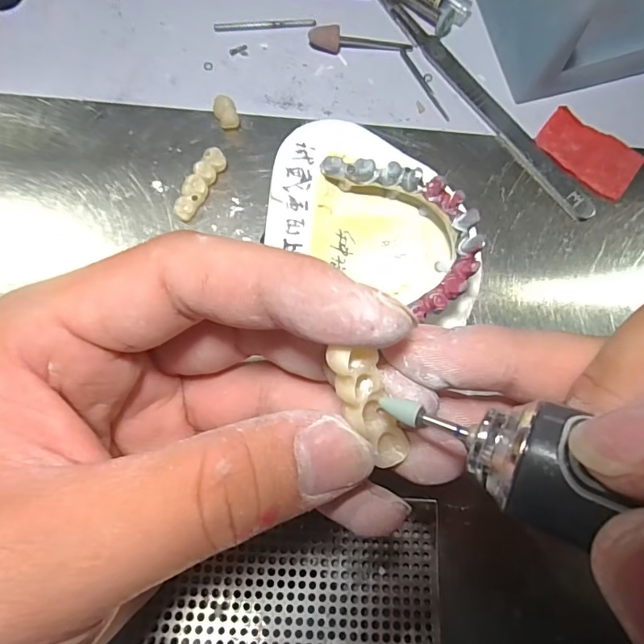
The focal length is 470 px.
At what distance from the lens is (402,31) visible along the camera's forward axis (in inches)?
8.41

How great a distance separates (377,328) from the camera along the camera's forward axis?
81mm

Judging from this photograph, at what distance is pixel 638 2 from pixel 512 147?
91 mm

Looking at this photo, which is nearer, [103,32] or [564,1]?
[564,1]

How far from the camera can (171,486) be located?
0.083 metres

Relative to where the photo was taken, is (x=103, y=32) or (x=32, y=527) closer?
(x=32, y=527)

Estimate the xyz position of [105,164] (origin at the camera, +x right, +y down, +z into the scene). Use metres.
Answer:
(-0.088, -0.064, 0.199)

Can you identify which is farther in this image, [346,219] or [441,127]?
[441,127]

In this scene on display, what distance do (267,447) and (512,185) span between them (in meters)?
0.163

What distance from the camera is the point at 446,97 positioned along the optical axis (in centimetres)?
20.8

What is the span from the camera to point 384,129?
20.3cm

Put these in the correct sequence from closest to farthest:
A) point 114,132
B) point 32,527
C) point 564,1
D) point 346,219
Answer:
1. point 32,527
2. point 346,219
3. point 564,1
4. point 114,132

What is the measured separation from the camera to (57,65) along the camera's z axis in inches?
8.30

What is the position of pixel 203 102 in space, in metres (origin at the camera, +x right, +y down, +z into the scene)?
(-0.050, -0.093, 0.208)

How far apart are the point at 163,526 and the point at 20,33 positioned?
231 mm

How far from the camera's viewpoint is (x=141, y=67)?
21.0 cm

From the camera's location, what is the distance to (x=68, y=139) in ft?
0.657

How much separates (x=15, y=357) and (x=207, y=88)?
6.16 inches

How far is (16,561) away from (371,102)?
0.655ft

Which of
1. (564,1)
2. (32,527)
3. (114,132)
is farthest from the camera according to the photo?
(114,132)

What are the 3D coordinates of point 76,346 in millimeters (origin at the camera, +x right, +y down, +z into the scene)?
(-49, 5, 98)

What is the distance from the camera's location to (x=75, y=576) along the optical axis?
0.076 m

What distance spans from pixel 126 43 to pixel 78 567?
21.5 centimetres
